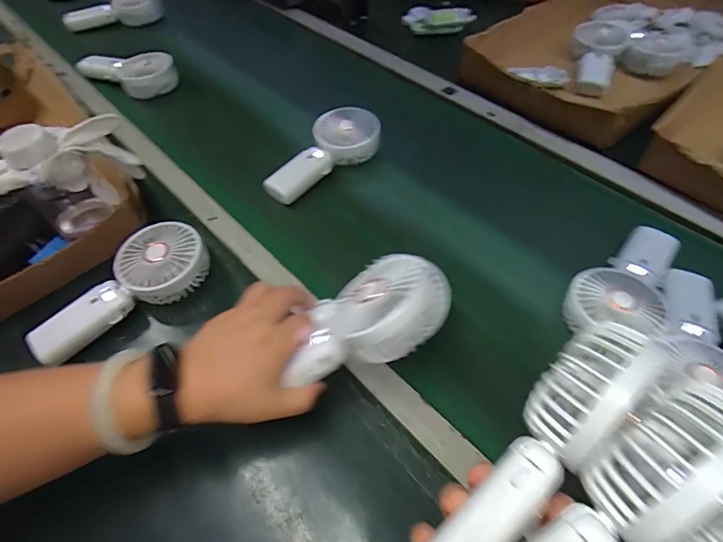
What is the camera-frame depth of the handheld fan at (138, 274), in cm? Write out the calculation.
Opposite edges: (25, 340), (204, 242)
Actual span across the view ~ 21.2 cm
Span in pixels = sqrt((204 - 25)**2 + (340 - 242)**2) = 204 px
Focal length ~ 430 px
Distance = focal length * actual span / span in pixels = 430 * 21.2 / 204 = 44.7 cm
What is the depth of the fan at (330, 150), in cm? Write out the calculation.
Opposite edges: (262, 185), (378, 119)
Actual span across the view ~ 18.8 cm
Span in pixels = sqrt((378 - 262)**2 + (185 - 119)**2) = 133 px
Distance = focal length * actual span / span in pixels = 430 * 18.8 / 133 = 60.8 cm
